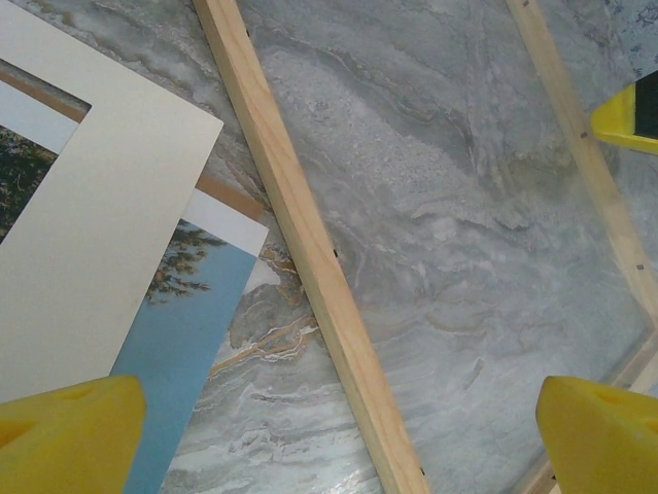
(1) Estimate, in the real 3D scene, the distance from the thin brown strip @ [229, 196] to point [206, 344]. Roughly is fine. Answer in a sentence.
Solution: My estimate is 3 in.
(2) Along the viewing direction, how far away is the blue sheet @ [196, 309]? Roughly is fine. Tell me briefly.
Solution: Roughly 7 in.
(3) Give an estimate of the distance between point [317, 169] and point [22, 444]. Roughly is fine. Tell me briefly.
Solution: ~7 in
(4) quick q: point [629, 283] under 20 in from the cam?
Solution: yes
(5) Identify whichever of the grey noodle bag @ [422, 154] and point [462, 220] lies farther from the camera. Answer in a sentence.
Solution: I can't answer that: there isn't a grey noodle bag in the photo.
